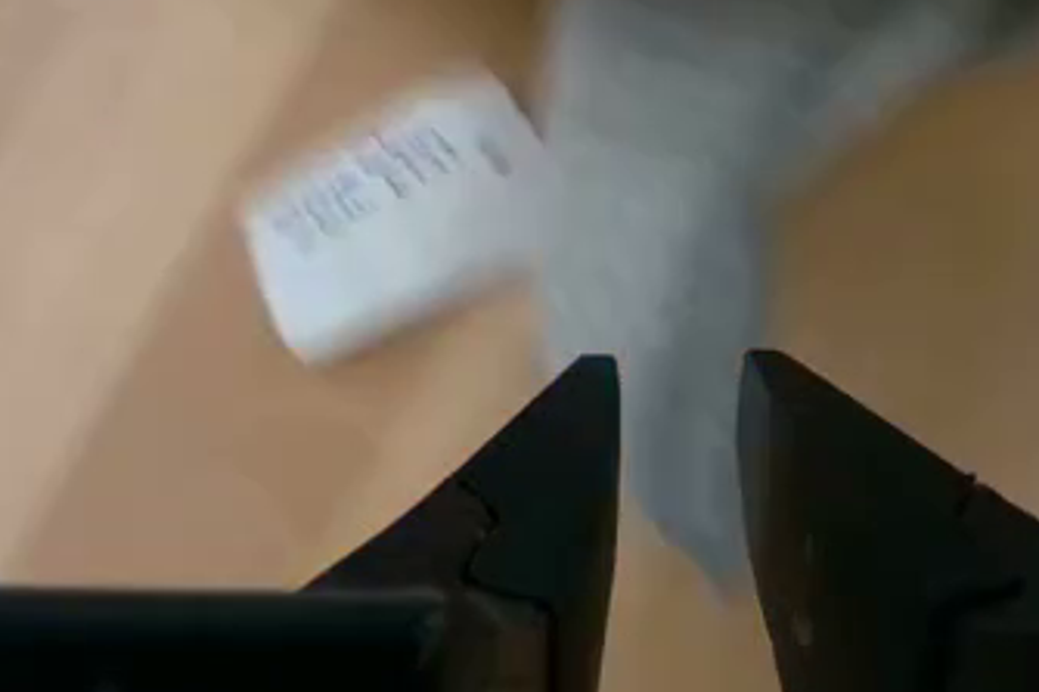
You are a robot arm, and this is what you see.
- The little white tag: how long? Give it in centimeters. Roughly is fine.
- 5 cm.
